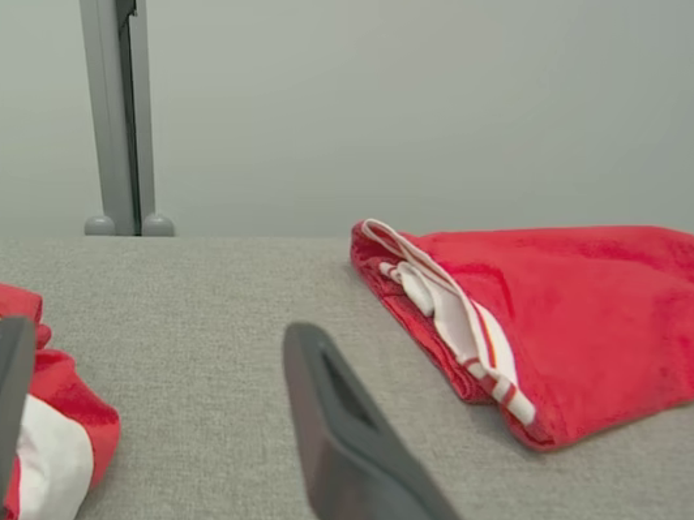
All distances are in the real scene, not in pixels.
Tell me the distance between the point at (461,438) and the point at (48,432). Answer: Approximately 7.1 in
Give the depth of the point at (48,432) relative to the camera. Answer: Approximately 8.1 in
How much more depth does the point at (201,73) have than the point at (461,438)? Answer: Approximately 14.3 in
